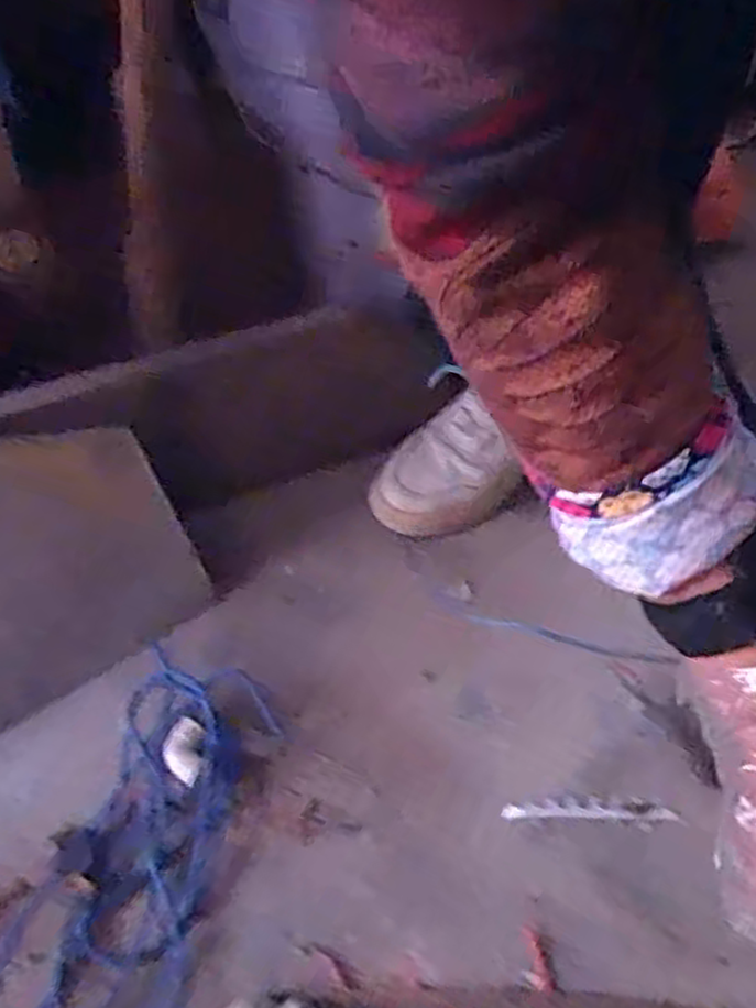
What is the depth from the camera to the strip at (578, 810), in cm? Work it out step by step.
Edge pixels: (499, 814), (677, 814)
Real size across the view ~ 10.4 cm
Apparent size = 677 - 499 = 178 px
Focal length ~ 850 px
Depth = focal length * real size / apparent size = 850 * 10.4 / 178 = 49.7 cm
